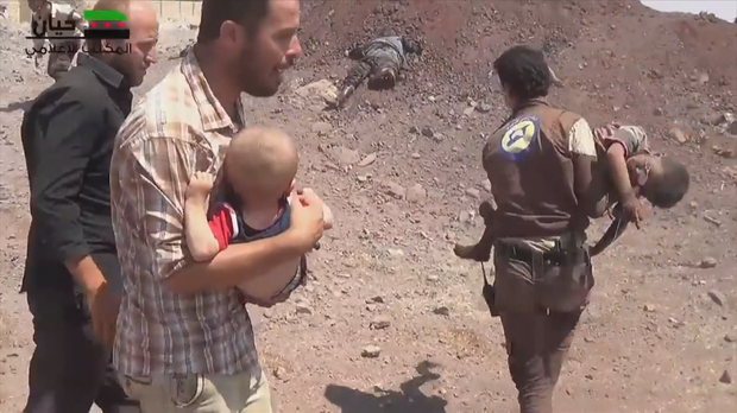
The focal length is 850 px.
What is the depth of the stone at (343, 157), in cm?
800.8
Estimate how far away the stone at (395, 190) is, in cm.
746.9
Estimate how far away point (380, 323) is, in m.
5.355
